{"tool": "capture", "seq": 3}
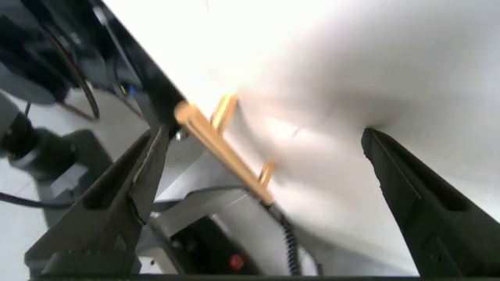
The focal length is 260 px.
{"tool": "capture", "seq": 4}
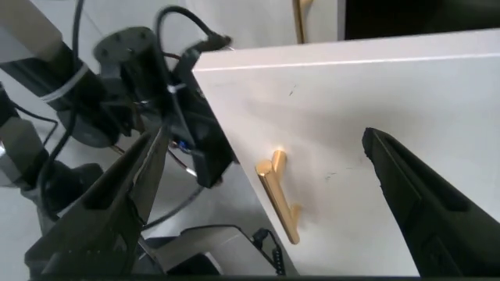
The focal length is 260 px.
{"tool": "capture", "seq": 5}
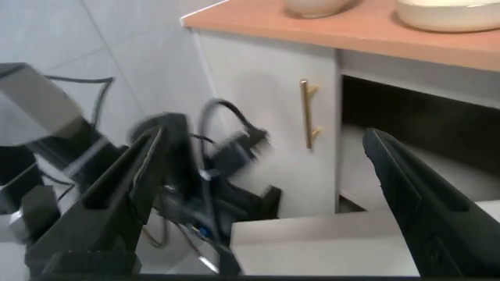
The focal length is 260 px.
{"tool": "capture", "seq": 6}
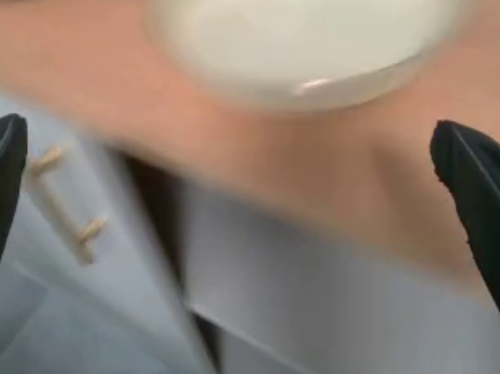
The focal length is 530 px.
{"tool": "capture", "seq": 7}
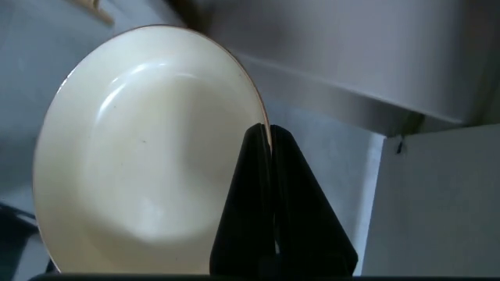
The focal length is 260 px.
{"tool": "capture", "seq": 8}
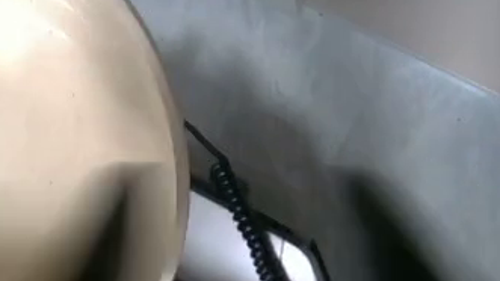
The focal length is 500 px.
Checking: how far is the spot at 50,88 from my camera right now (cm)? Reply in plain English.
The image puts the spot at 50,88 at a depth of 12.7 cm.
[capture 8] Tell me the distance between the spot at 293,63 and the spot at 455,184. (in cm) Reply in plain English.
Measured point to point, the spot at 293,63 and the spot at 455,184 are 26.9 cm apart.
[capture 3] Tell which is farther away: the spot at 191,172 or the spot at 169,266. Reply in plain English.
From the camera's viewpoint, the farther of the spot at 191,172 and the spot at 169,266 is the spot at 191,172.
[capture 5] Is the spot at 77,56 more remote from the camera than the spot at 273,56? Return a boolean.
True
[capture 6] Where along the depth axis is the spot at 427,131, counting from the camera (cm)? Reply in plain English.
The range from the camera to the spot at 427,131 is 20.9 cm.
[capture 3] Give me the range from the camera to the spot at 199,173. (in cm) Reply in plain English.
Seen from the camera, the spot at 199,173 lies at a depth of 93.8 cm.
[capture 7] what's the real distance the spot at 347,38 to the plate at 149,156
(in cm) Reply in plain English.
The distance from the spot at 347,38 to the plate at 149,156 is 32.9 cm.
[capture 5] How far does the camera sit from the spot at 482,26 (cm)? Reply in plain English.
The image puts the spot at 482,26 at a depth of 23.7 cm.
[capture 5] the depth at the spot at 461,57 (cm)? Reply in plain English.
The distance between the lens and the spot at 461,57 is 24.0 cm.
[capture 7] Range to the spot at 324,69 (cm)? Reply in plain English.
From the lens, the spot at 324,69 is about 37.3 cm away.
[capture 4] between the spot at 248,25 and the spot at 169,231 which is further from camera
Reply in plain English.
In terms of distance to the camera, between the spot at 248,25 and the spot at 169,231 the larger belongs to the spot at 169,231.
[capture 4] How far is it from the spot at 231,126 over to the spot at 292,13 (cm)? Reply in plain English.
The straight-line distance between the spot at 231,126 and the spot at 292,13 is 22.5 cm.
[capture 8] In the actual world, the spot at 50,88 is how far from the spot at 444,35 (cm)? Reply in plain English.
The spot at 444,35 lies at a distance from the spot at 50,88 of about 50.0 cm.
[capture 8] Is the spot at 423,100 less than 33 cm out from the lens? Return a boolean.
False
